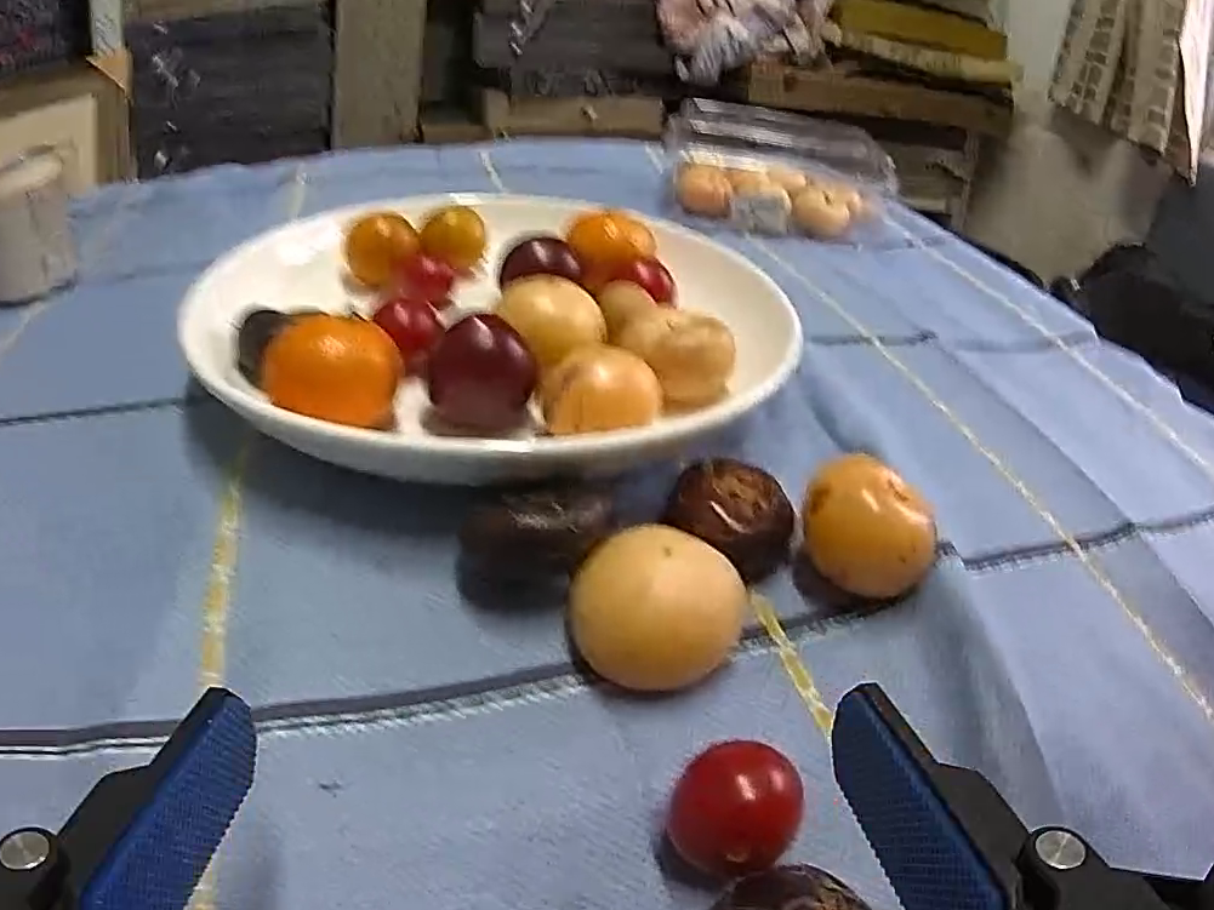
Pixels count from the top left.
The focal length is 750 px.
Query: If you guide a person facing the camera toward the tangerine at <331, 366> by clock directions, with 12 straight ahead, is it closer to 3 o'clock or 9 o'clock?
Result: 3 o'clock
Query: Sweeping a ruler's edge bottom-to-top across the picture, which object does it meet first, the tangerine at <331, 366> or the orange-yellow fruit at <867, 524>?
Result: the orange-yellow fruit
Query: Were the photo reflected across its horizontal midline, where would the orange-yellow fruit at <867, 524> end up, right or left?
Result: right
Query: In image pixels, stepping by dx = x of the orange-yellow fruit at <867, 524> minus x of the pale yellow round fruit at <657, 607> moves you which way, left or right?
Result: right
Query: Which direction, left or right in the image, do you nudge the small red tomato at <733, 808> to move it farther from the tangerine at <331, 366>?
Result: right
